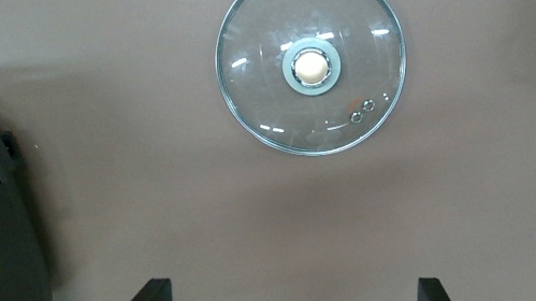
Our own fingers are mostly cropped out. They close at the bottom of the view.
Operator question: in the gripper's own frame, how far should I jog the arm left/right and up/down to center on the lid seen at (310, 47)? Go 0.4 centimetres left and 13.2 centimetres up.
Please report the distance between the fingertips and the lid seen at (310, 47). 38.3 centimetres, roughly.
